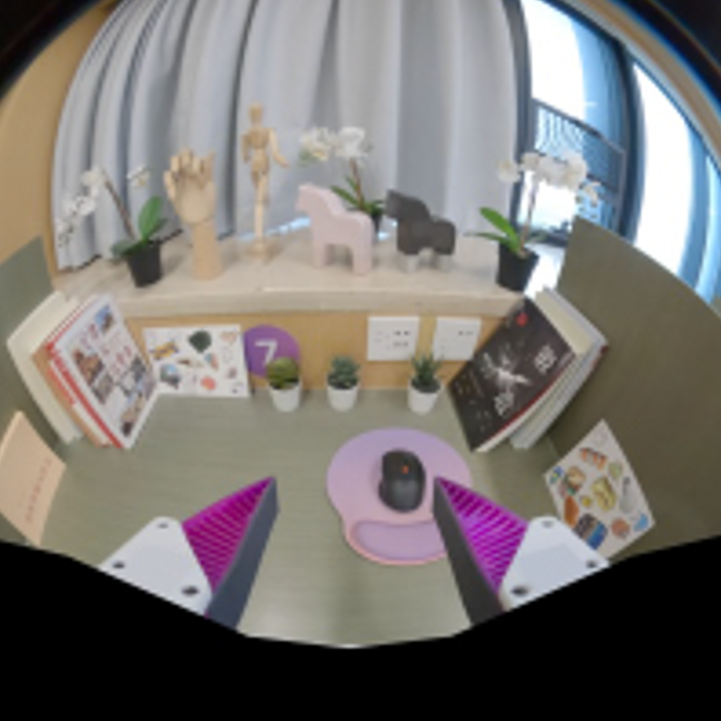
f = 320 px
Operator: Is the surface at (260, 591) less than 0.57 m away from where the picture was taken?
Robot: Yes.
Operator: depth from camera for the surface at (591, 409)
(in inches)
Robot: The camera is 16.5 in from the surface at (591, 409).
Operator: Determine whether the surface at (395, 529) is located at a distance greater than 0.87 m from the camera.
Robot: No.
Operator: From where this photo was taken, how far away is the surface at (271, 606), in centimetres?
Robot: Estimated at 29.8 cm.
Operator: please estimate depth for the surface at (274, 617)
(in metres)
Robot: Roughly 0.286 m.
